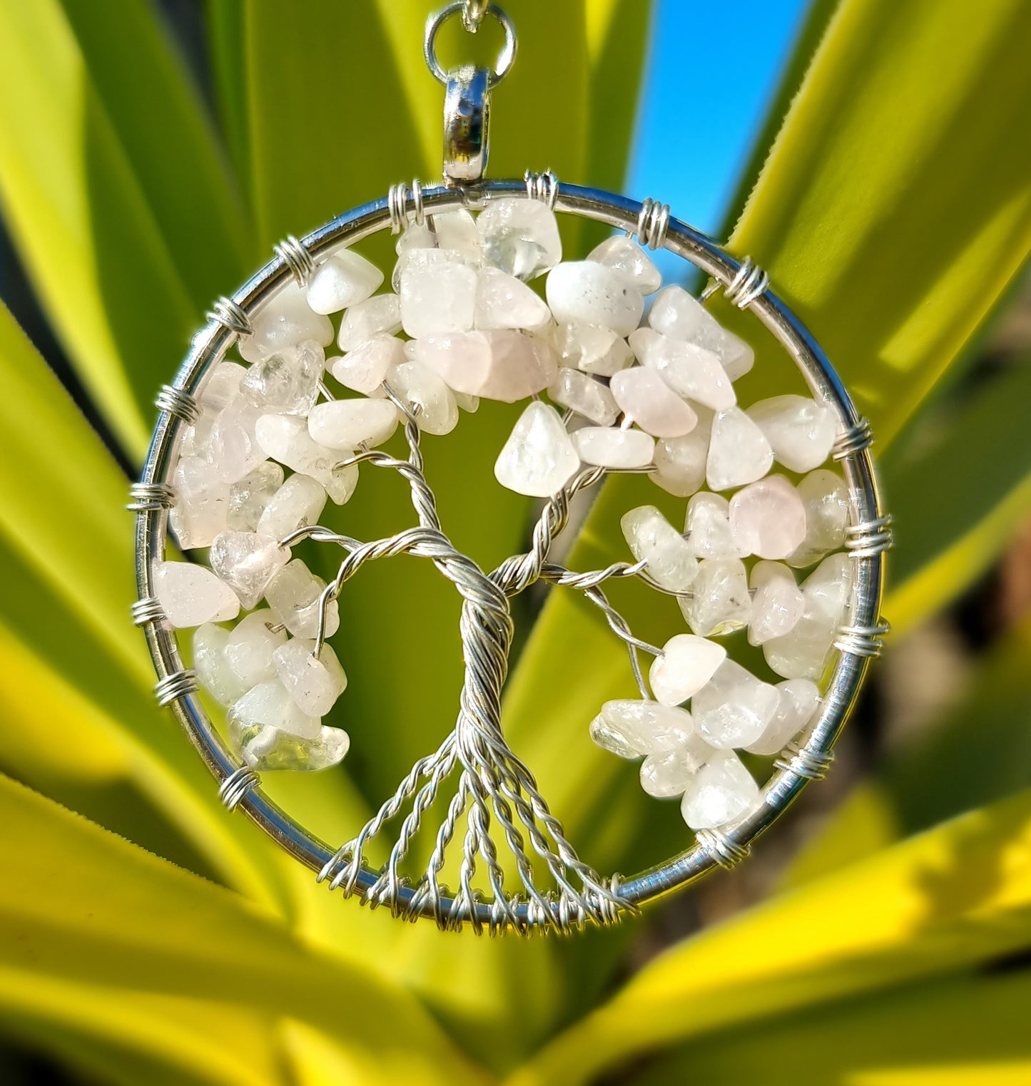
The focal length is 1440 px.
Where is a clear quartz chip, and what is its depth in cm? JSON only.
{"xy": [698, 329], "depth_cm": 9.7}
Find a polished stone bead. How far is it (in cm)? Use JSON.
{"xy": [685, 369], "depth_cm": 9.7}
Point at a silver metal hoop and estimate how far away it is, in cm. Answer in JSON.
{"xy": [857, 544], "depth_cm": 9.9}
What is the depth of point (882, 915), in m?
0.102
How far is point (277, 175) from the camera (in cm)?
10.3
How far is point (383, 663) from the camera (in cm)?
11.0
